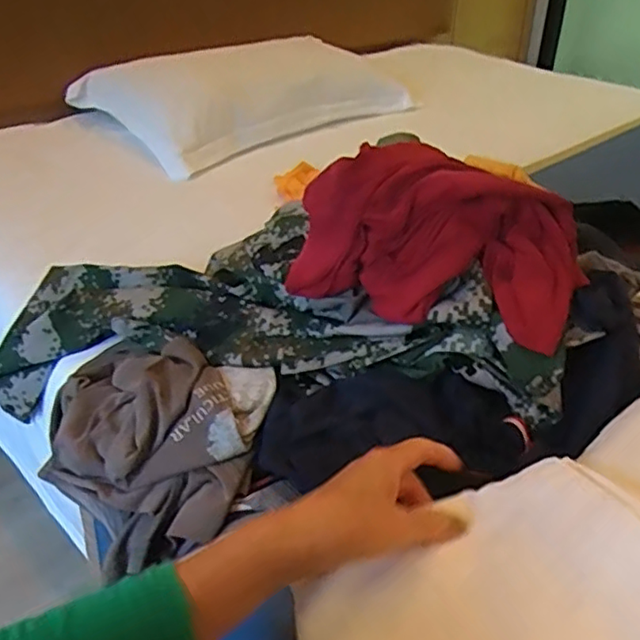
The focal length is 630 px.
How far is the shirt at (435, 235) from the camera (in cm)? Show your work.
Opposite edges: (306, 210), (581, 271)
Actual size ≈ 28.2 cm
Size in the image = √((581 - 306)² + (271 - 210)²) = 282 px
Depth = focal length · actual size / size in the image = 630 · 28.2 / 282 = 63.0 cm
